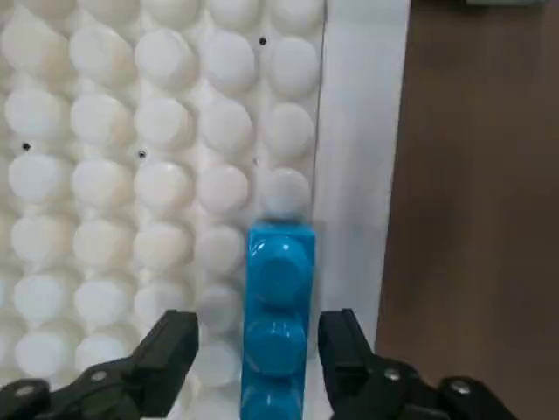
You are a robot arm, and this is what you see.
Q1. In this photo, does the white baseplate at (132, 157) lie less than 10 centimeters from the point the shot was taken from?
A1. nope

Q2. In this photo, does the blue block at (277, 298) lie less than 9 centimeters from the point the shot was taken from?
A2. nope

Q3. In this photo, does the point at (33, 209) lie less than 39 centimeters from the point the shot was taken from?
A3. yep

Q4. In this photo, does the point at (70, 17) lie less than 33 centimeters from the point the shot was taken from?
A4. yep

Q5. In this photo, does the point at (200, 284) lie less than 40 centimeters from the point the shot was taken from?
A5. yep

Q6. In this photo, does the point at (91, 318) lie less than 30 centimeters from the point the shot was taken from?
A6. yep

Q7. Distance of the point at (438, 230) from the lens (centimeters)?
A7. 20.4 centimeters

